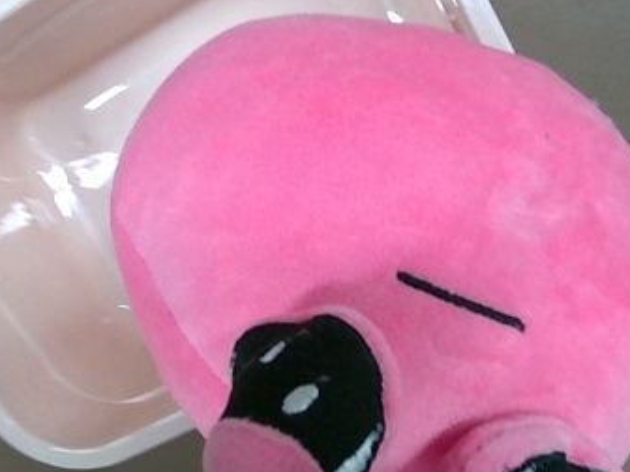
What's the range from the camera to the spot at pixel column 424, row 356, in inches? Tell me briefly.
Around 6.3 inches.

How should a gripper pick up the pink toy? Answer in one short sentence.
Squeeze it gently but firmly, since it is soft and will give under the grip.

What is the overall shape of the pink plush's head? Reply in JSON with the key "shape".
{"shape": "round"}

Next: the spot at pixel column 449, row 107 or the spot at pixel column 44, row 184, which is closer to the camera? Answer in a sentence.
I'd say the spot at pixel column 449, row 107.

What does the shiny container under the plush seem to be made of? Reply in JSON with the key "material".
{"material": "plastic"}

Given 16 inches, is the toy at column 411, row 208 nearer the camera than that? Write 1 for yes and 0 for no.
1

